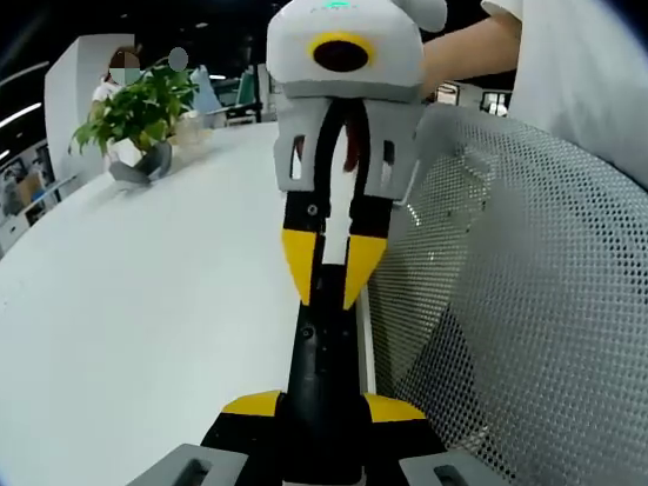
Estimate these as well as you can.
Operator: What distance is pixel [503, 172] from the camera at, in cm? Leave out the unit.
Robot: 14.4
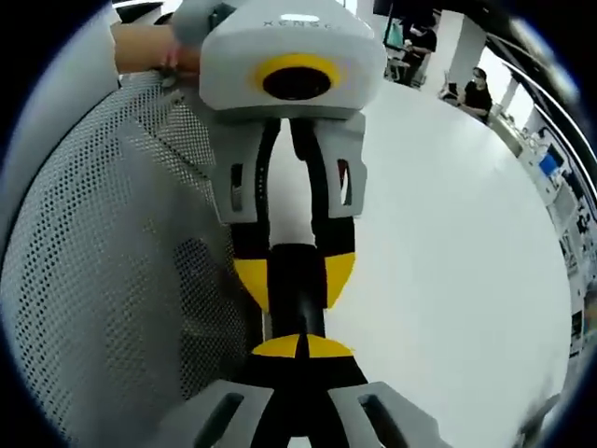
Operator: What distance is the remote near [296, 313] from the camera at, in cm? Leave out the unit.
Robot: 12.2
